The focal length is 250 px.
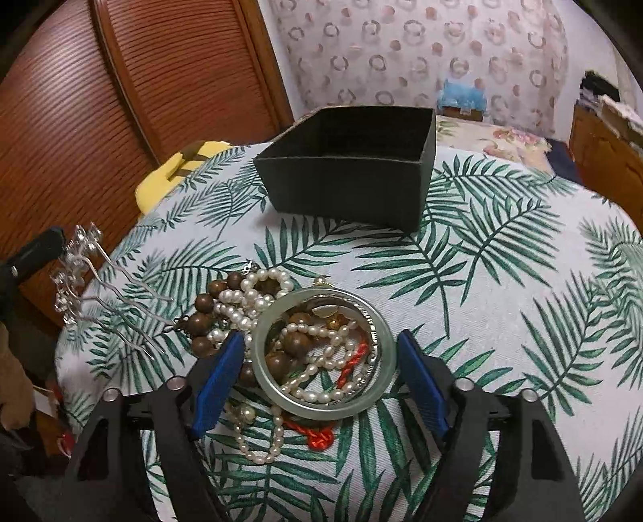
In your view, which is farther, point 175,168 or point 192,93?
point 192,93

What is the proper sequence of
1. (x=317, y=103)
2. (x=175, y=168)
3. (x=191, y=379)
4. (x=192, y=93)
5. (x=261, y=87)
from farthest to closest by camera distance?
1. (x=317, y=103)
2. (x=261, y=87)
3. (x=192, y=93)
4. (x=175, y=168)
5. (x=191, y=379)

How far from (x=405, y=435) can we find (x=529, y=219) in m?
0.186

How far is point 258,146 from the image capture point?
35.2cm

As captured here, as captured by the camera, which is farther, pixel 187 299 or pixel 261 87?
pixel 261 87

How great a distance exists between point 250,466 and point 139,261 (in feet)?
0.854

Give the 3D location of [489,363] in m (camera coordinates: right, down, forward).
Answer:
(0.088, 0.048, 0.100)

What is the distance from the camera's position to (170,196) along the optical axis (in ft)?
1.112

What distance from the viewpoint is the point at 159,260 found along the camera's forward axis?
22.8 cm

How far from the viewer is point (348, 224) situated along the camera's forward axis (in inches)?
7.41

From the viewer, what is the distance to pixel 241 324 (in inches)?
5.25

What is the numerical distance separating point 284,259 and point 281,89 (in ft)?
7.410

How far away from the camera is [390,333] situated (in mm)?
115

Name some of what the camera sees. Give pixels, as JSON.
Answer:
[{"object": "silver hair comb", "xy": [80, 281]}]

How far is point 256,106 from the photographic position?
3.391 ft

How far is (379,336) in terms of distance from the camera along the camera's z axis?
11.3cm

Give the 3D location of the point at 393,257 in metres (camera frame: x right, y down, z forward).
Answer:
(0.048, -0.009, 0.159)

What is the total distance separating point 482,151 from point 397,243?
3.071ft
